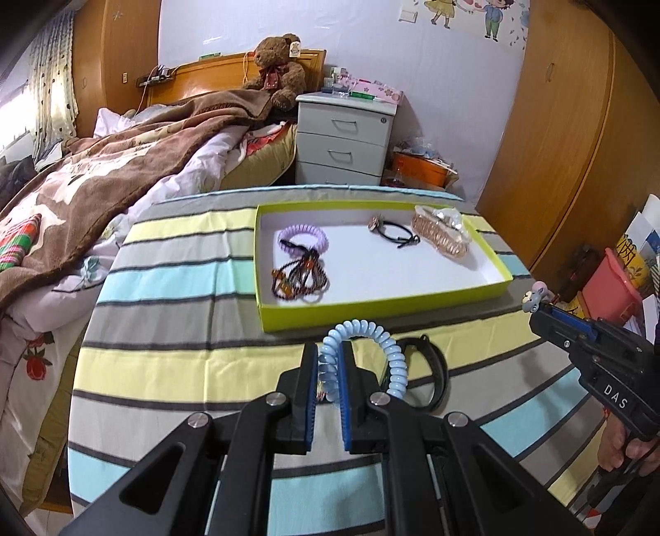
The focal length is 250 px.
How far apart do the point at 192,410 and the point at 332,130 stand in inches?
40.73

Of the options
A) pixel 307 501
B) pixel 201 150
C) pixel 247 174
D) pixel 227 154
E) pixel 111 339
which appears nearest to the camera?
pixel 307 501

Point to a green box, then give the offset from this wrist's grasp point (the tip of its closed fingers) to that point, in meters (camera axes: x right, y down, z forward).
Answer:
(370,306), offset (0.036, -0.016, 0.071)

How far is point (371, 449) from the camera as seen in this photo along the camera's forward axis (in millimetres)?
66

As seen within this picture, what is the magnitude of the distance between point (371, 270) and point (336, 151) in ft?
2.876

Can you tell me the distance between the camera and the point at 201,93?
119.9cm

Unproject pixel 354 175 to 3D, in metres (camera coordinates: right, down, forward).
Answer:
(0.119, -0.467, 1.017)

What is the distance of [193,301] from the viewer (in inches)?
8.44

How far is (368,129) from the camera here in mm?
852

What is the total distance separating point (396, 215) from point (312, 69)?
122.9cm

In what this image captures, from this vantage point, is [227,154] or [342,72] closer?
[227,154]

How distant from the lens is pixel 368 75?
1006 millimetres

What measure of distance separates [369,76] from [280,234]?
51.73 inches

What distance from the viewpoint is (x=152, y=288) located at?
0.715 feet

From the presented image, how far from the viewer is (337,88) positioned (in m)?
0.906

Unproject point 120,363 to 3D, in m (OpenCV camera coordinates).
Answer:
(-0.180, 0.070, 0.159)

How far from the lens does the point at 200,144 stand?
0.607 m

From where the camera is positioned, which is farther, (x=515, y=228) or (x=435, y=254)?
(x=515, y=228)
